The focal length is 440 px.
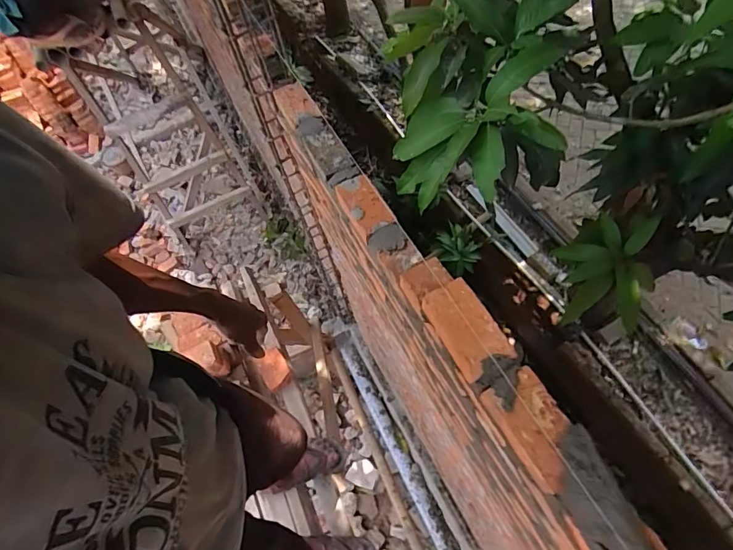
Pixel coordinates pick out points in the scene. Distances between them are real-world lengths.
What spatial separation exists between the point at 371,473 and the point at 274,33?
2229mm

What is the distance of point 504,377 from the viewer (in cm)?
63.5

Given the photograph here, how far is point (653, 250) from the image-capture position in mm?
1932

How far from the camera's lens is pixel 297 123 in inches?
41.53

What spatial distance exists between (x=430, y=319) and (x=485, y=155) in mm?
345

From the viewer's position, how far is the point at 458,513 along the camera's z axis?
81.30 inches

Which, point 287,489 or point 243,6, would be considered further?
point 287,489

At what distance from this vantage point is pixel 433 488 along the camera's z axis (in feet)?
7.420

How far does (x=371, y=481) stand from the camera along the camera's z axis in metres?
2.466

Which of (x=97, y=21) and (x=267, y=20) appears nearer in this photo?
(x=267, y=20)

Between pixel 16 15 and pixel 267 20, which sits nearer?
pixel 267 20

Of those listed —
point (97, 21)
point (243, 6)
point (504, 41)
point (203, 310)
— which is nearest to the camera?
point (203, 310)

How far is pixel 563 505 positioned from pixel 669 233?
5.534 ft

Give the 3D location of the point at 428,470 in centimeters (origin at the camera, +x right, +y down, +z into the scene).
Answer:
(32.3, 101.9, 228.3)

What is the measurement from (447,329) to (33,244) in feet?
1.811

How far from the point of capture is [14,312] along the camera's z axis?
0.667 ft

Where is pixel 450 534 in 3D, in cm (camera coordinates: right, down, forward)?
(42.6, 132.6, 223.8)

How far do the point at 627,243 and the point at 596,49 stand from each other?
2.270 ft

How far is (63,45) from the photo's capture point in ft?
4.975

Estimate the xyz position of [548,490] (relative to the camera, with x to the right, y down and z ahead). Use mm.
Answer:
(244, 290, 590)

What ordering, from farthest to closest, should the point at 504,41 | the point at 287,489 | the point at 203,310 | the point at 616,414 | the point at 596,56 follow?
the point at 616,414 > the point at 596,56 > the point at 287,489 > the point at 504,41 > the point at 203,310

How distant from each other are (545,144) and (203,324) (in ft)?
3.407

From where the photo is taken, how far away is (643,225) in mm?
1571
